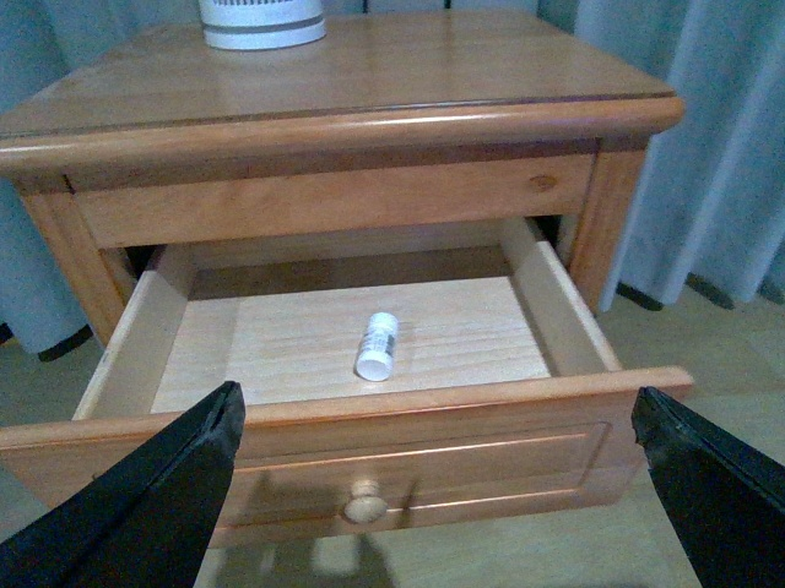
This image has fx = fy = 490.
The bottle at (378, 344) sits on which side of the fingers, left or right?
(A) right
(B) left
B
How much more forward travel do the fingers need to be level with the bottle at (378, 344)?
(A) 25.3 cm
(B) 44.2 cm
A
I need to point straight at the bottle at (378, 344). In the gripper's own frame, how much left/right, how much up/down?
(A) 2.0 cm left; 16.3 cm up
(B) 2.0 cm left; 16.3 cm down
B
